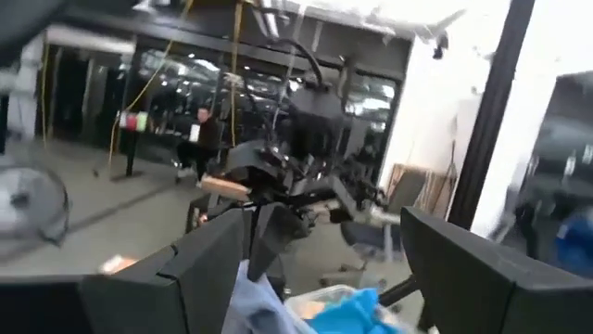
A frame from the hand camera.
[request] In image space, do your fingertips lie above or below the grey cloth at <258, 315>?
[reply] Above.
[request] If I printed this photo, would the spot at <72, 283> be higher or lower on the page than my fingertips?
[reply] Lower.
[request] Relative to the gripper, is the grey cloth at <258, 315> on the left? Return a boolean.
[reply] True
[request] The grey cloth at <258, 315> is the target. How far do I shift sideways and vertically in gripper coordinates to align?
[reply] 2.0in left / 7.3in down.
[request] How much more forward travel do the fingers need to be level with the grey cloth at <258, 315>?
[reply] 5.3in.
